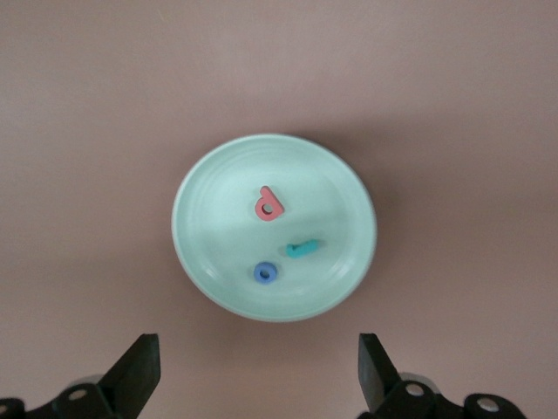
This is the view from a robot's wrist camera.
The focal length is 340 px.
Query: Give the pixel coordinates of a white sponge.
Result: Can't see any white sponge.
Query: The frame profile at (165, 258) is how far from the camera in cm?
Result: Not in frame.
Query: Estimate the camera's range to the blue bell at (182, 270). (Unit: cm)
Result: Blue bell not visible.
